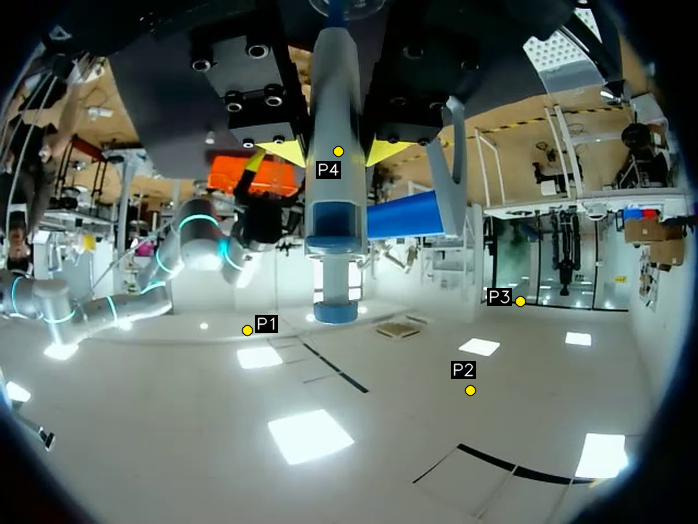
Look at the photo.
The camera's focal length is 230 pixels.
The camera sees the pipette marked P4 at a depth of 0.09m.
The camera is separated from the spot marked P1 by 4.09m.
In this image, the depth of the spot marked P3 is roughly 4.18m.
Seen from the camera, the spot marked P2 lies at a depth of 1.97m.
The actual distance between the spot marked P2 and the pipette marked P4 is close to 2.92m.
